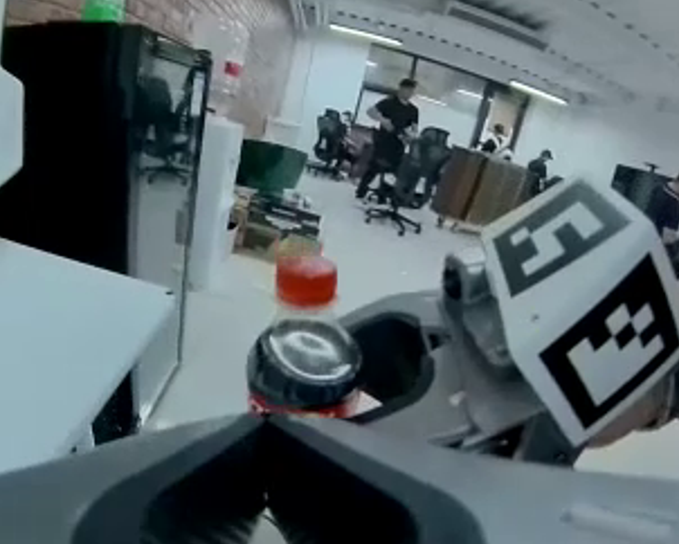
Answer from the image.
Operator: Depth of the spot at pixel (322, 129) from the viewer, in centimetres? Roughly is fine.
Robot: around 478cm
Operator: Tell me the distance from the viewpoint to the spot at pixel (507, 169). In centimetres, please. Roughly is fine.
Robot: around 399cm
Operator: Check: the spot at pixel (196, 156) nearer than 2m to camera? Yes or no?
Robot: yes
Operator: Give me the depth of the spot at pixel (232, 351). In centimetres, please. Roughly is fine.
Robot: around 131cm
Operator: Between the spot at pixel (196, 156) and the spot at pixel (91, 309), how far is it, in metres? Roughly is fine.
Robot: around 0.65m
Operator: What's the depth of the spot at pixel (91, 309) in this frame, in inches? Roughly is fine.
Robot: around 10in
